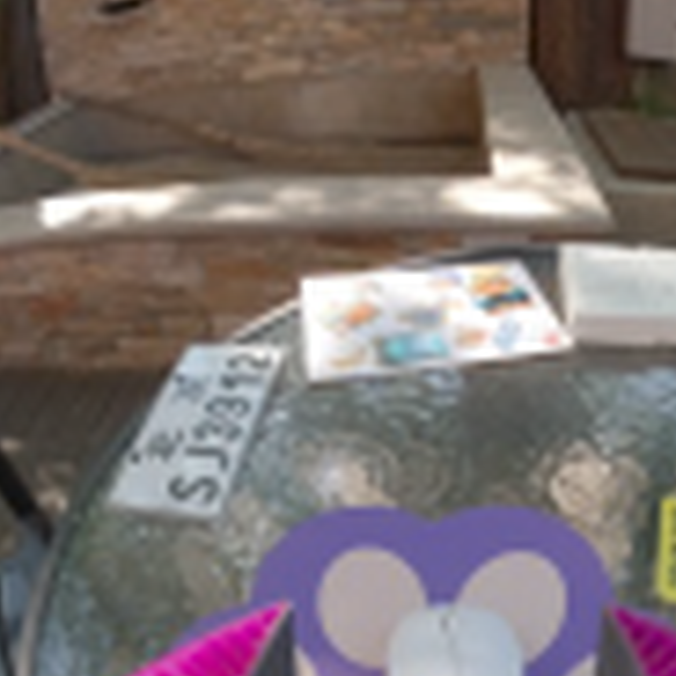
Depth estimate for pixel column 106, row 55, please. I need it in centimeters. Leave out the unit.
306
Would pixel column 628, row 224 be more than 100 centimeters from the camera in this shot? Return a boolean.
true
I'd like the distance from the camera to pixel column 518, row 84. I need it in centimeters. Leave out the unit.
236
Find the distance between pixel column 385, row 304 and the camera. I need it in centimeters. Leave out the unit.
56
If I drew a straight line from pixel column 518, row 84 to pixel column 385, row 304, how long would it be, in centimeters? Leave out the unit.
216
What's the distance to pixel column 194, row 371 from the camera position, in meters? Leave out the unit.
0.50
